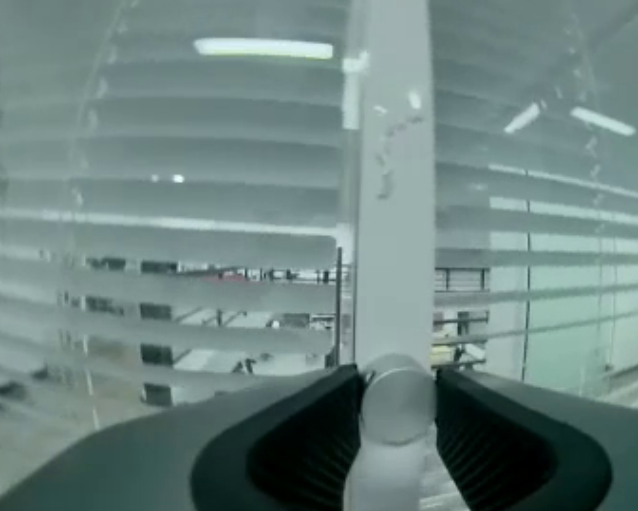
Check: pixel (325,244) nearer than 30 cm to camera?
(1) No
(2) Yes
2
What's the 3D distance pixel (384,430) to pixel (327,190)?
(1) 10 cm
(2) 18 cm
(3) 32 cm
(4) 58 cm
1
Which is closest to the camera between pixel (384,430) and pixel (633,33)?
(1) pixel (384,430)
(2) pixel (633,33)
1
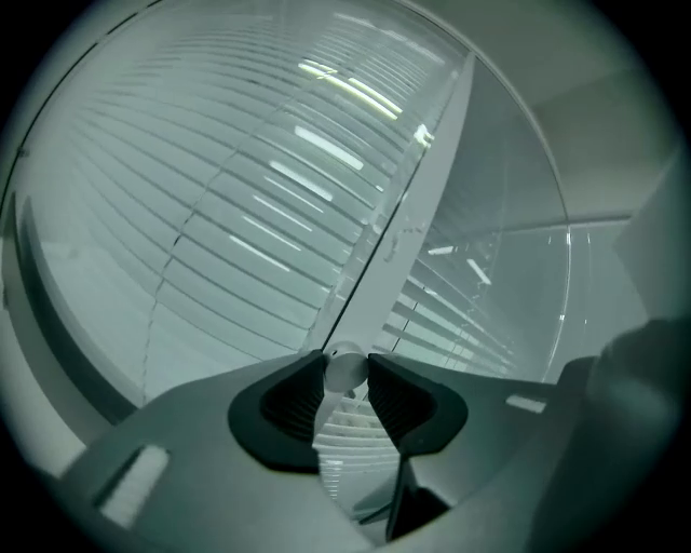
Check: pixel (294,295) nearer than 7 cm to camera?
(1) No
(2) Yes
1
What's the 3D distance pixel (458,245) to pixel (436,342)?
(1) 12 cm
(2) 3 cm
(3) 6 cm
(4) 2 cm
1
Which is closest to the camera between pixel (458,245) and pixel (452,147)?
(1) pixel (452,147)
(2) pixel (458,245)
1
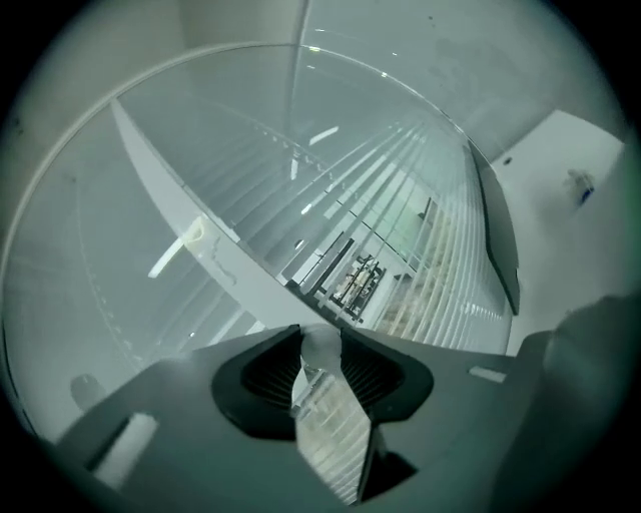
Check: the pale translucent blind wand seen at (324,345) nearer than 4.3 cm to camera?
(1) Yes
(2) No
2
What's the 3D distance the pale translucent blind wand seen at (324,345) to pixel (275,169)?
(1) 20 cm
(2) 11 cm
1
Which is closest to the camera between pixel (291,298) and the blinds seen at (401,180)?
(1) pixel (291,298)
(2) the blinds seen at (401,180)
1
